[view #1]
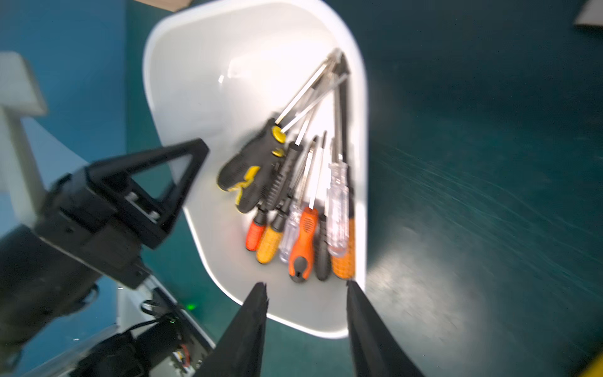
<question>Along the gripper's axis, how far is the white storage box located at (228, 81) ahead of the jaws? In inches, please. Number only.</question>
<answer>6</answer>
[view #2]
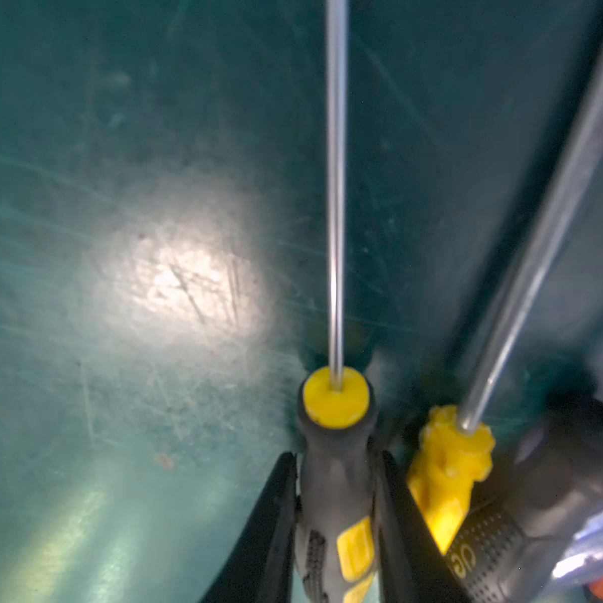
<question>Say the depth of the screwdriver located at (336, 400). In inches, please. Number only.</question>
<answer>3</answer>
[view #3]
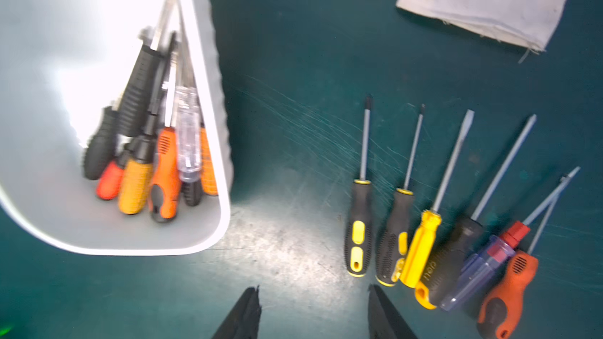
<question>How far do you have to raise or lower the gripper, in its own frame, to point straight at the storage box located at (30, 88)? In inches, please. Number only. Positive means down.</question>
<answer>-2</answer>
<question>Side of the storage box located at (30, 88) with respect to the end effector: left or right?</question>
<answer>left</answer>
